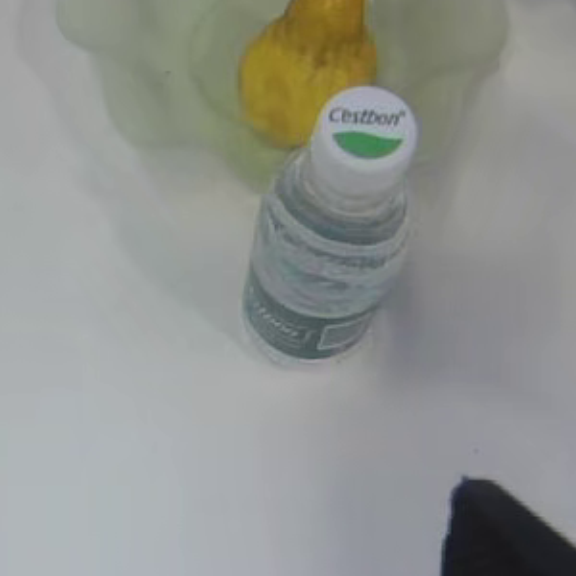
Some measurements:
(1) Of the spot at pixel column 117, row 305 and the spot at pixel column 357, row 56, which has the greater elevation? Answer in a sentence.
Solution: Of the spot at pixel column 117, row 305 and the spot at pixel column 357, row 56, the spot at pixel column 357, row 56 is higher.
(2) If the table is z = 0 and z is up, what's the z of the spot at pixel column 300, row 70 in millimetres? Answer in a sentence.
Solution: The spot at pixel column 300, row 70 is 61 millimeters above the table.
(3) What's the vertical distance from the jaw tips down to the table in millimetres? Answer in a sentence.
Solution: The tool tip's height over the table is 312 millimeters.
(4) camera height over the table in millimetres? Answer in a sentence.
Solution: The camera is 435 millimeters above the table.
